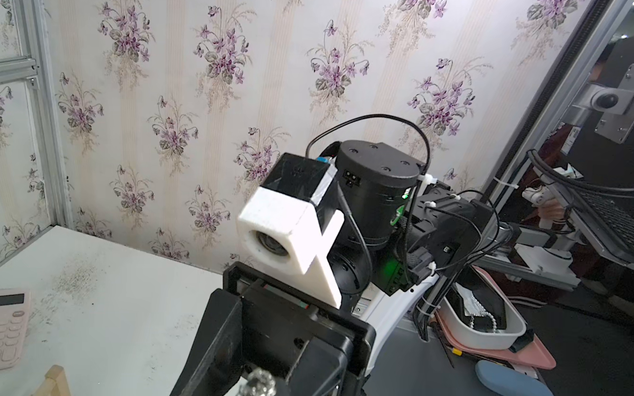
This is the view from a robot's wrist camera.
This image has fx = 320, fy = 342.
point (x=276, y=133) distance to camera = 724 millimeters
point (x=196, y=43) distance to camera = 647 millimeters
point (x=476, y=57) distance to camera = 653 millimeters
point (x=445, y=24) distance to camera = 633 millimeters
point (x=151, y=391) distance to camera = 523 millimeters
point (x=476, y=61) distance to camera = 656 millimeters
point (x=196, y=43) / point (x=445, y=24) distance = 475 millimeters
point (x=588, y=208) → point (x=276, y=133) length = 648 millimeters
